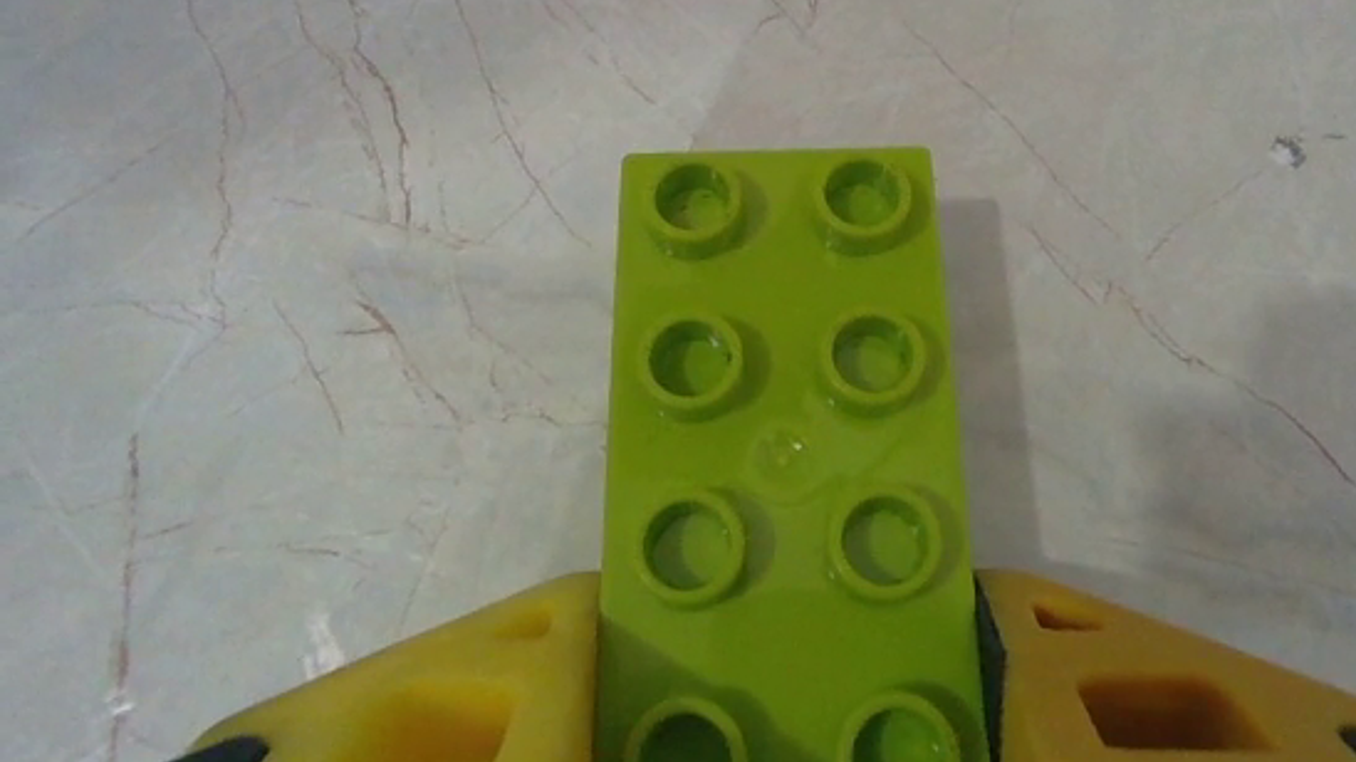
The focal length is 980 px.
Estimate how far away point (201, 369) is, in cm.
11.1
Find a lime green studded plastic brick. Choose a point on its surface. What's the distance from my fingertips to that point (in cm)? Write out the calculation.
Where the fingertips would meet: pixel (795, 632), depth ~ 9.3 cm
Lime green studded plastic brick: pixel (788, 664), depth ~ 7.8 cm
Ahead = object depth - fingertip depth = 7.8 - 9.3 = -1.5 cm
Right of the fingertips ~ -0.1 cm
Down from the fingertips ~ -0.3 cm
Straight-line distance = sqrt(ahead**2 + right**2 + down**2) = sqrt((-1.5)**2 + (-0.1)**2 + (-0.3)**2) = 1.5 cm
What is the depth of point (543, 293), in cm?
11.4
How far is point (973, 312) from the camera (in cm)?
11.1
